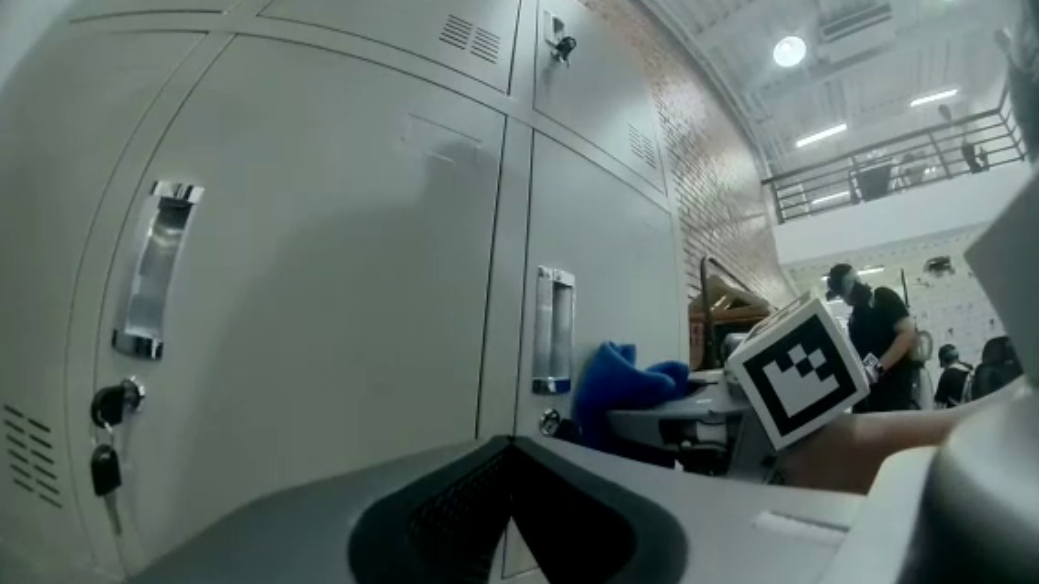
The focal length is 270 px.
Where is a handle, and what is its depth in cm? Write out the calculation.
Pixel: (551, 330)
Opposite edges: (550, 395), (557, 269)
Size in pixels = √((557 - 550)² + (395 - 269)²) = 126 px
Real size ≈ 10.9 cm
Depth = focal length × real size / size in pixels = 270 × 10.9 / 126 = 23.4 cm
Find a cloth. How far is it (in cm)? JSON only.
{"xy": [624, 376], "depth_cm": 20.6}
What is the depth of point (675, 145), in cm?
183.2
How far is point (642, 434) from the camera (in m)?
0.189
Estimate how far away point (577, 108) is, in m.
0.301
